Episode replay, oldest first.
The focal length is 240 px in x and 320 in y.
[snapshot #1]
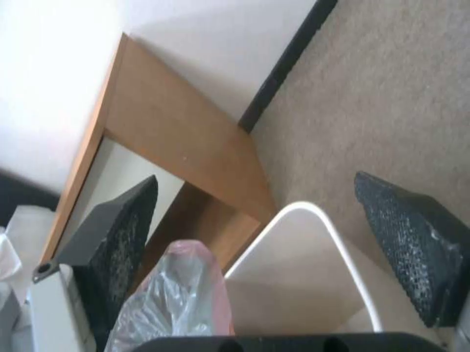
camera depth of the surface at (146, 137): 42 cm
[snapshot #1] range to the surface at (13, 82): 60 cm
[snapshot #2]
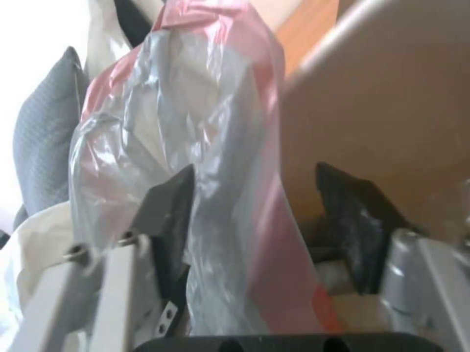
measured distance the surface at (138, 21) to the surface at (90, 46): 15 cm
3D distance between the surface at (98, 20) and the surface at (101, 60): 8 cm
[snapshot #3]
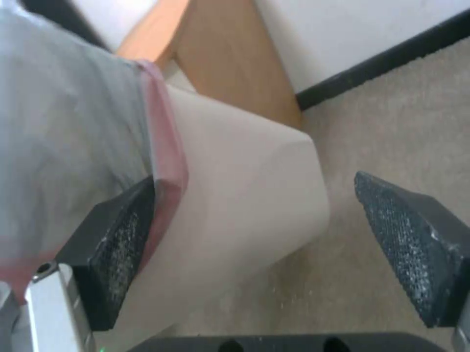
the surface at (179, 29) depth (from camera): 36 cm
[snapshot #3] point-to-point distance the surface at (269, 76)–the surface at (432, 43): 40 cm
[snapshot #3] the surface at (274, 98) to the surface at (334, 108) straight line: 21 cm
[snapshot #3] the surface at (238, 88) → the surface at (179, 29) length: 15 cm
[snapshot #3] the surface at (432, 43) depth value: 57 cm
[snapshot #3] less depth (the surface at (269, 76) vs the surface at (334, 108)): The surface at (269, 76)
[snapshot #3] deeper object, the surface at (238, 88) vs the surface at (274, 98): The surface at (274, 98)
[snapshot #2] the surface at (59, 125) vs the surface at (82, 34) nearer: The surface at (59, 125)
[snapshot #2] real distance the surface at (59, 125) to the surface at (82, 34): 22 cm
